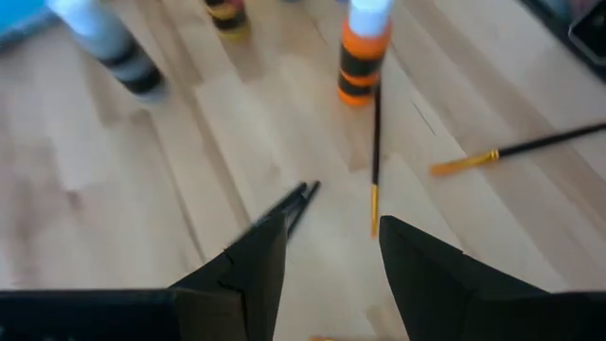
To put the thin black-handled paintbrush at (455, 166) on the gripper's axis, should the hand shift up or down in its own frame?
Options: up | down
down

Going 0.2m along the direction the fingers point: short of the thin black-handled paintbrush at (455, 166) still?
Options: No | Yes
No

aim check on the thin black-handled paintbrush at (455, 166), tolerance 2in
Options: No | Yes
No

